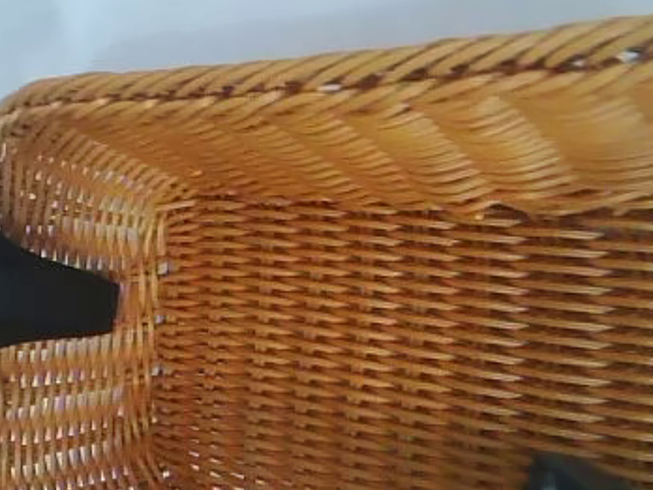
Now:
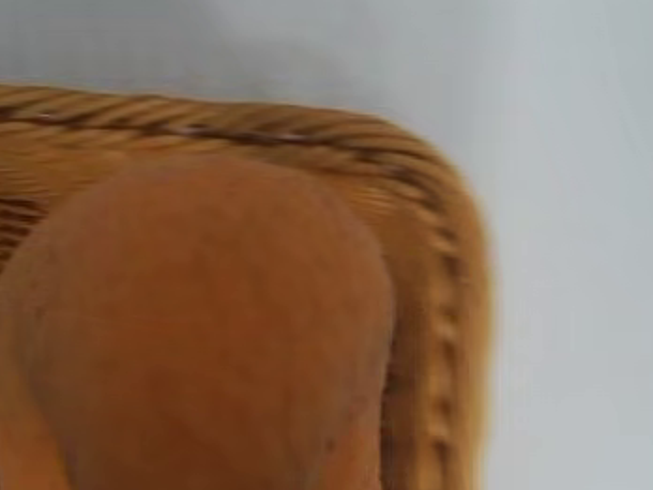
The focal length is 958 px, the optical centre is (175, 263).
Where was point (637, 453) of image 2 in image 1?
out of view
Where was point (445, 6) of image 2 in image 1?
out of view
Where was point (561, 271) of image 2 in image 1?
out of view
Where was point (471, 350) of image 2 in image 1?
out of view
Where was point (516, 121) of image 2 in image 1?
out of view
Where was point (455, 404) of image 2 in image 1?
out of view
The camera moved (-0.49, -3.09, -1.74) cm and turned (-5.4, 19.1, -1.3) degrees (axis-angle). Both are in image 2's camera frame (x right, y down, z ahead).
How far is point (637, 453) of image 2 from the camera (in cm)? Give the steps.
Match in image 1: out of view, so can't triangulate
Depth by eye ≈ 28.7 cm
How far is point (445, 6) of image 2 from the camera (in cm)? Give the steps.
Match in image 1: out of view, so can't triangulate
Depth by eye ≈ 31.1 cm
